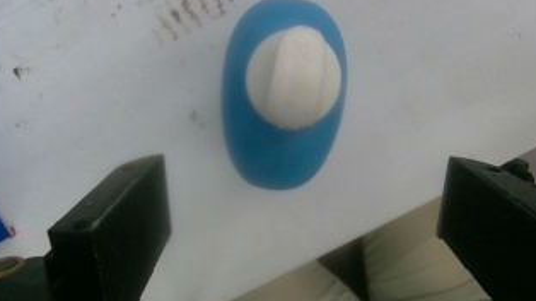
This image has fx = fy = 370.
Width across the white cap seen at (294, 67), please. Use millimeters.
32
